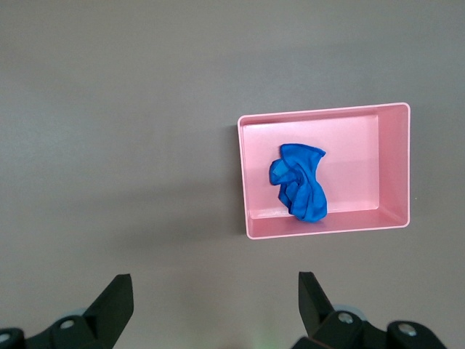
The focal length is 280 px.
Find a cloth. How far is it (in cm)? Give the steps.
Position in the image: (298, 181)
Opposite edges: (296, 144), (299, 219)
Apparent size = sqrt((299 - 296)^2 + (219 - 144)^2) = 75 px
Physical size: about 16.3 cm
Distance = focal length * physical size / apparent size = 280 * 16.3 / 75 = 60.9 cm
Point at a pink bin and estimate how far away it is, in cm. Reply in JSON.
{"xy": [323, 113], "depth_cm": 57.4}
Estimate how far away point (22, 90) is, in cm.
61.7
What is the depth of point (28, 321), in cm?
69.5
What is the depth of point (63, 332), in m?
0.100
